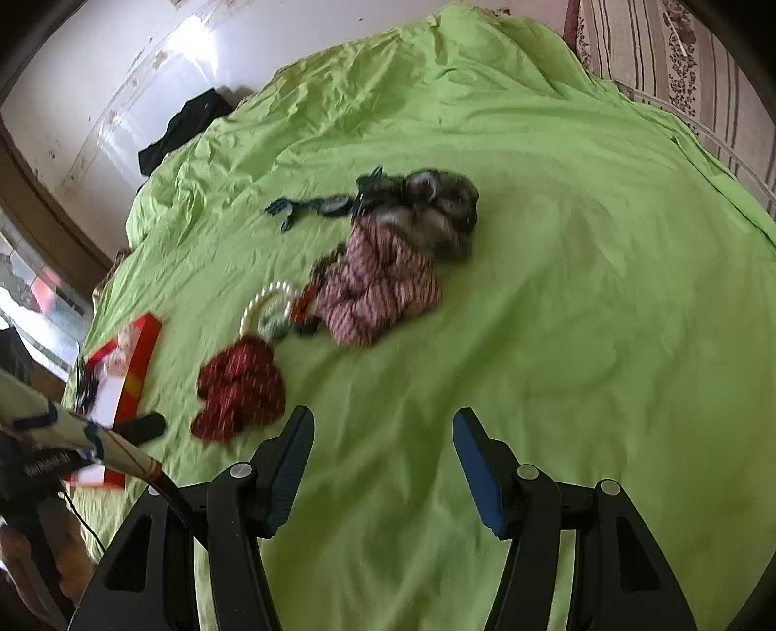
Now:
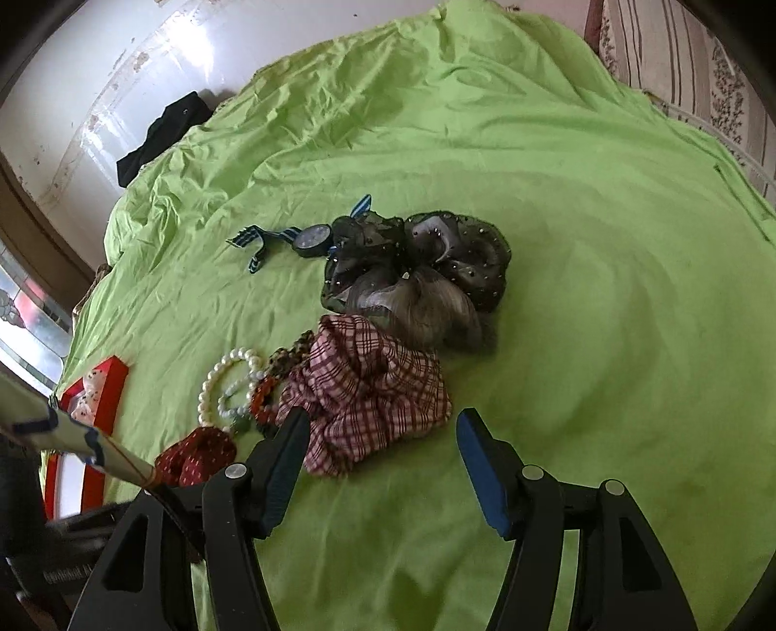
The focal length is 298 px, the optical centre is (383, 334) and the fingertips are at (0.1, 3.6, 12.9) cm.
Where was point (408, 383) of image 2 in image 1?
[410, 270]
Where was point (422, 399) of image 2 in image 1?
[420, 281]
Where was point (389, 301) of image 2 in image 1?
[396, 217]
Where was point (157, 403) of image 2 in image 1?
[197, 338]
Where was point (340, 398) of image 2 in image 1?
[365, 277]
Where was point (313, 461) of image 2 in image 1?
[341, 334]
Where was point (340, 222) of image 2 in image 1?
[362, 178]
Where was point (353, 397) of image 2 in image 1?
[374, 276]
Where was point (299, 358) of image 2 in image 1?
[336, 258]
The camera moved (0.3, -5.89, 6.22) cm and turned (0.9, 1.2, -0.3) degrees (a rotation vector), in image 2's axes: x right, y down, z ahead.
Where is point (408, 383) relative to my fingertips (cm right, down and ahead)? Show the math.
Same point in image 1: (410, 270)
Lens distortion: small
Without the rotation = (410, 270) rotated by (-0.9, -1.2, 0.3) degrees = (404, 275)
Parallax in y = 275 - 383 = -108 px
Pixels from centre = 275 - 334 = -59 px
Depth = (focal length · move down - pixels from centre · move ahead) / parallax = (298 · (-5.89) - (-59) · 6.22) / (-108) = (-1755.22 - (-366.98)) / (-108) = -1388.24 / (-108) = 12.9 cm
Right of the camera = (x - centre x) · depth / focal length = (408 - 383) · 12.9 / 298 = 1.1 cm
Down from the camera = (y - centre y) · depth / focal length = (383 - 334) · 12.9 / 298 = 2.1 cm
From the fingertips = (right, down, depth) - fingertips = (1.1, 2.1, 12.9) - (0.1, 3.6, 12.9) = (1.0, -1.5, 0.0) cm
Between the fingers? maybe
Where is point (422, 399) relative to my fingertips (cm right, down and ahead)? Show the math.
Same point in image 1: (420, 281)
Lens distortion: small
Without the rotation = (420, 281) rotated by (-0.9, -1.2, 0.3) degrees = (414, 286)
Parallax in y = 286 - 399 = -113 px
Pixels from centre = 286 - 334 = -48 px
Depth = (focal length · move down - pixels from centre · move ahead) / parallax = (298 · (-5.89) - (-48) · 6.22) / (-113) = (-1755.22 - (-298.56)) / (-113) = -1456.66 / (-113) = 12.9 cm
Right of the camera = (x - centre x) · depth / focal length = (422 - 383) · 12.9 / 298 = 1.7 cm
Down from the camera = (y - centre y) · depth / focal length = (399 - 334) · 12.9 / 298 = 2.8 cm
From the fingertips = (right, down, depth) - fingertips = (1.7, 2.8, 12.9) - (0.1, 3.6, 12.9) = (1.6, -0.8, 0.0) cm
Between the fingers? yes
